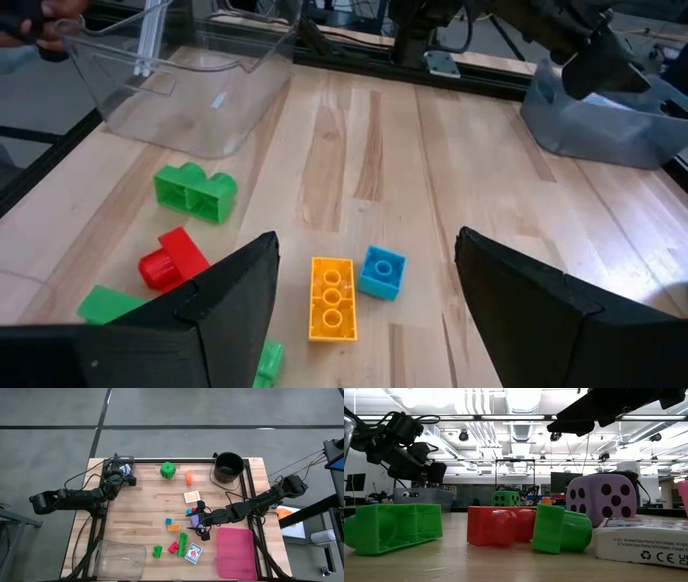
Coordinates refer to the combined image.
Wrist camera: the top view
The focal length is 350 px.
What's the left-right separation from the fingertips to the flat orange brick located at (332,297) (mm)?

left by 17 millimeters

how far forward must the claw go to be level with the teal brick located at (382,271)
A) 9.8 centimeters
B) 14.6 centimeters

B

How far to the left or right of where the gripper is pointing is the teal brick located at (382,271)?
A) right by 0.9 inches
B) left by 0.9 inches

A

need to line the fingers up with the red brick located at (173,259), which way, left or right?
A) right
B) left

B

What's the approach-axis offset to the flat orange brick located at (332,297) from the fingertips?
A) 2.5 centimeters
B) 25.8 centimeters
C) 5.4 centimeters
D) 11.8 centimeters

D

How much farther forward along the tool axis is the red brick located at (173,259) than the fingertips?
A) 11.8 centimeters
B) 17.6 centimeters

A

